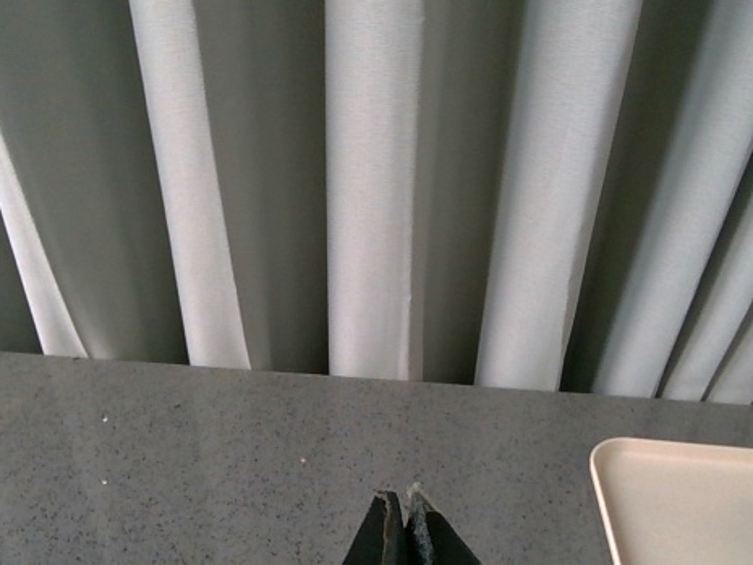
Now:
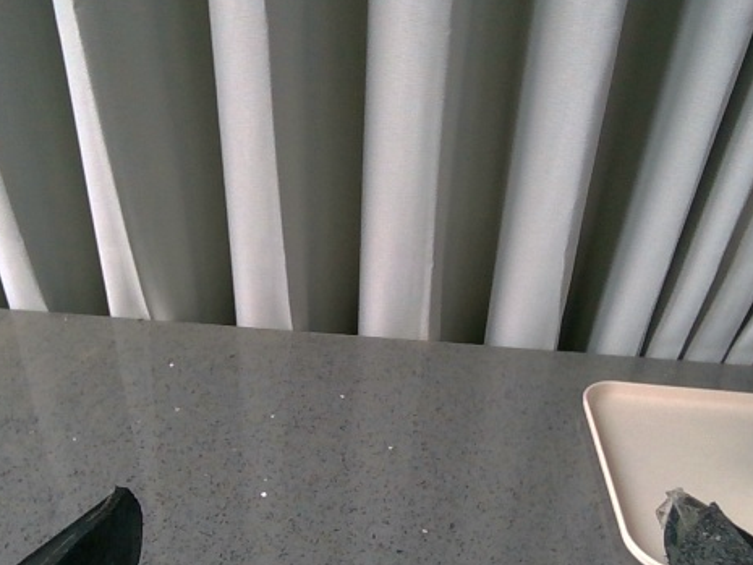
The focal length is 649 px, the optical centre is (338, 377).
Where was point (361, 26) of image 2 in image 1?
[317, 13]
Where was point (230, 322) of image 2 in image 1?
[181, 362]
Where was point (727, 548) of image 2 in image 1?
on the gripper
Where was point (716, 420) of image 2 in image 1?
[751, 486]
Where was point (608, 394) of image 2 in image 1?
[619, 454]
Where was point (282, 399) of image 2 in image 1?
[231, 465]
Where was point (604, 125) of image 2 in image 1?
[615, 130]
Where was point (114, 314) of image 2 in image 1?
[46, 353]
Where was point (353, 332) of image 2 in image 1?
[323, 372]
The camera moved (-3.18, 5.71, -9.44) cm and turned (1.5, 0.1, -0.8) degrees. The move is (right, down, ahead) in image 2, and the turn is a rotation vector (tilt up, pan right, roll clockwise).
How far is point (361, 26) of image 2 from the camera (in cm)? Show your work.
Same point in image 1: (317, 13)
Lens distortion: small
Without the rotation = (317, 13) rotated by (-1.5, -0.1, 0.8) degrees = (321, 35)
Disparity in x = 321 - 361 = -40 px
Pixels from centre = 321 - 338 = -17 px
Depth = (focal length × move right - pixels from centre × move ahead) / disparity = (649 × (-3.18) - (-17) × (-9.44)) / (-40) = (-2063.82 - 160.48) / (-40) = -2224.3 / (-40) = 55.6 cm
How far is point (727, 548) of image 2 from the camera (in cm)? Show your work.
Same point in image 1: it moves with the camera, so can't triangulate
Depth by eye ≈ 8.4 cm
